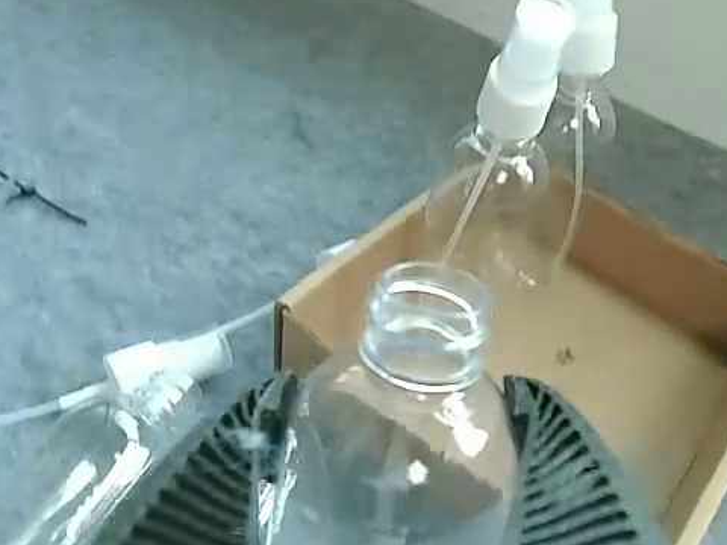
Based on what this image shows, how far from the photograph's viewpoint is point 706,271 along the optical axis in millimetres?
289

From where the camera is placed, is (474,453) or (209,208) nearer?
(474,453)

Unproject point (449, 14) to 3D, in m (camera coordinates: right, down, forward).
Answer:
(0.064, -0.193, 0.504)

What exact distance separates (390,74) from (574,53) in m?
0.216

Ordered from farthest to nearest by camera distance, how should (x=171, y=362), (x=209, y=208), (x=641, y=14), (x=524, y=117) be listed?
(x=641, y=14), (x=209, y=208), (x=171, y=362), (x=524, y=117)

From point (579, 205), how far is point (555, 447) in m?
0.226

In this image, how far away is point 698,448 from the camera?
0.263 metres

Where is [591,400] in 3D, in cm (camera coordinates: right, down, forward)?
(9.4, 5.3, 27.7)

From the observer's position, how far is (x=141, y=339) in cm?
27.9

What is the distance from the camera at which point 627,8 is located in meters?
0.417

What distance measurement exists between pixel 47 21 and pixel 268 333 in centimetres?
28.1

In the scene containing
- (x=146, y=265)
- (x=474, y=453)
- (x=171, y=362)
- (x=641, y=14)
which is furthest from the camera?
(x=641, y=14)

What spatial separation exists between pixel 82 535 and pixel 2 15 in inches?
13.66

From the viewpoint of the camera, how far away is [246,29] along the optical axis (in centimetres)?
45.9

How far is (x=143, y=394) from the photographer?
0.799 feet

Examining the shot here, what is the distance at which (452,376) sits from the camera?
0.343 ft

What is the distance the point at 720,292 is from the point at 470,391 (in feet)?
0.756

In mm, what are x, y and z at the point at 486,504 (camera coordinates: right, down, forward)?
(19, 35, 103)

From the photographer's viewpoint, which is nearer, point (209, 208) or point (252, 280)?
point (252, 280)

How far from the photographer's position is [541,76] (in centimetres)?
19.5

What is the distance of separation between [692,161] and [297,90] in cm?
24.8

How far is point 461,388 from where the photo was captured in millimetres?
105

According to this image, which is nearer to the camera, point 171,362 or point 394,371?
point 394,371
